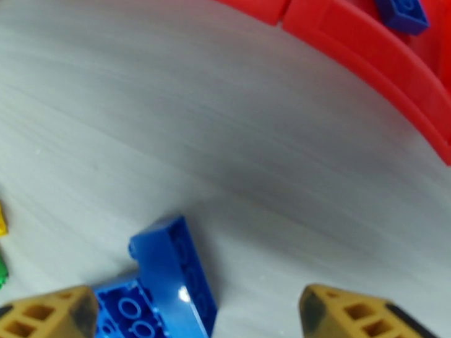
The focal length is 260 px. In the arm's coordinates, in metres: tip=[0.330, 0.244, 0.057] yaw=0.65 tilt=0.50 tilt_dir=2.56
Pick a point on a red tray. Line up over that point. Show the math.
Red tray: pixel (352, 44)
Spot straight below the gripper: (220, 264)
Offset right in the picture ≈ 0.063 m
Offset up in the picture ≈ 0.103 m
Picture right, in the arm's axes = (cos(yaw), sin(yaw)) = (cos(0.65), sin(0.65)) = (0.796, 0.605)
Picture up, in the arm's axes = (-sin(yaw), cos(yaw)) = (-0.605, 0.796)
Move = offset right * picture right + offset up * picture up = 0.063 * (0.796, 0.605) + 0.103 * (-0.605, 0.796) = (-0.012, 0.120) m
New position = tip + move = (0.330, 0.244) + (-0.012, 0.120) = (0.318, 0.364) m
Distance to move = sqrt((-0.012)^2 + 0.120^2) = 0.121 m
Lined up before the move (within 0.02 m)? 0.121 >= 0.02, so no
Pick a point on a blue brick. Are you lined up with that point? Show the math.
Blue brick: pixel (173, 273)
Spot straight below the gripper: (220, 264)
Offset right in the picture ≈ -0.017 m
Offset up in the picture ≈ 0.006 m, after correcting for the viewing angle (in raw pixels, the point is below the landing spot)
Picture right, in the arm's axes = (cos(yaw), sin(yaw)) = (cos(0.65), sin(0.65)) = (0.796, 0.605)
Picture up, in the arm's axes = (-sin(yaw), cos(yaw)) = (-0.605, 0.796)
Move = offset right * picture right + offset up * picture up = -0.017 * (0.796, 0.605) + 0.006 * (-0.605, 0.796) = (-0.017, -0.006) m
New position = tip + move = (0.330, 0.244) + (-0.017, -0.006) = (0.313, 0.238) m
Distance to move = sqrt((-0.017)^2 + (-0.006)^2) = 0.018 m
Lined up (within 0.02 m)? 0.018 < 0.02, so yes
